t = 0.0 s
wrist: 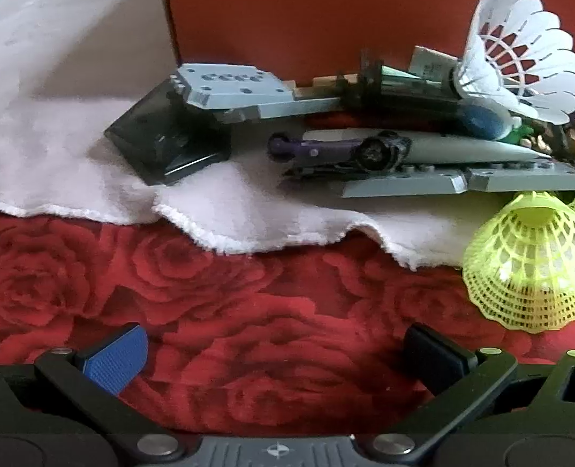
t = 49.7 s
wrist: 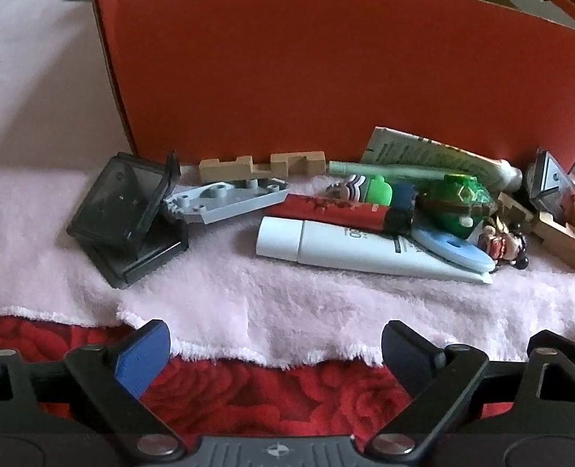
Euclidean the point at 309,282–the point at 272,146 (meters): 0.09
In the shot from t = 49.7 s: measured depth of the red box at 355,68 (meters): 0.20
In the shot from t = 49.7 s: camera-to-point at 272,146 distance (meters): 0.24
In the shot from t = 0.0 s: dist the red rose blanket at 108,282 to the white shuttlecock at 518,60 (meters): 0.23
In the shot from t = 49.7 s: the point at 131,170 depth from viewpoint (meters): 0.23
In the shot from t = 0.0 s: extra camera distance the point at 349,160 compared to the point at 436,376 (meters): 0.06
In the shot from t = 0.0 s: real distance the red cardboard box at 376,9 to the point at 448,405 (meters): 0.21
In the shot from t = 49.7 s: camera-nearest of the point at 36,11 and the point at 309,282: point at 309,282
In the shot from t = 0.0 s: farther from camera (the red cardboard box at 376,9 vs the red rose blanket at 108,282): red cardboard box
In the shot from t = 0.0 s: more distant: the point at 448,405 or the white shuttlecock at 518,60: white shuttlecock at 518,60
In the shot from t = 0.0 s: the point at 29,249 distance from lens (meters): 0.18
